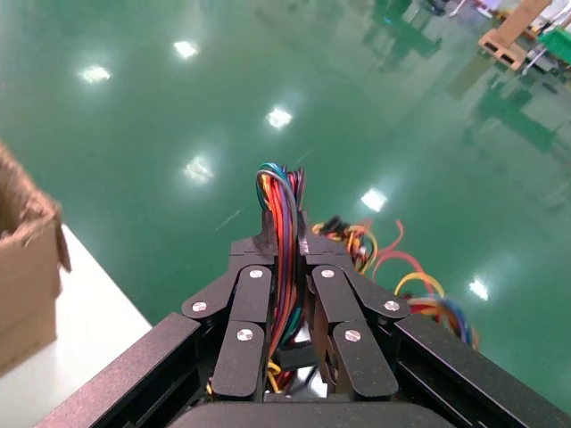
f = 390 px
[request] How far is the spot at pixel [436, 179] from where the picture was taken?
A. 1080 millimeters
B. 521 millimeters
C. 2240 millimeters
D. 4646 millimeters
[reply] C. 2240 millimeters
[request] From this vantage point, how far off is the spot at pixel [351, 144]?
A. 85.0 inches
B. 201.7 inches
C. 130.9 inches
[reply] A. 85.0 inches
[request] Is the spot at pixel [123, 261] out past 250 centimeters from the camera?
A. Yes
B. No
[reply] B. No
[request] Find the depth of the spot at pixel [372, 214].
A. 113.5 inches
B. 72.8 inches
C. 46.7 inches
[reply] B. 72.8 inches
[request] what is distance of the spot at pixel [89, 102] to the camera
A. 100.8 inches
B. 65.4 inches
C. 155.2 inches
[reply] B. 65.4 inches
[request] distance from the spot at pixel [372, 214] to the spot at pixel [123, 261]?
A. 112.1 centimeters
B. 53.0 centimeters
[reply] A. 112.1 centimeters
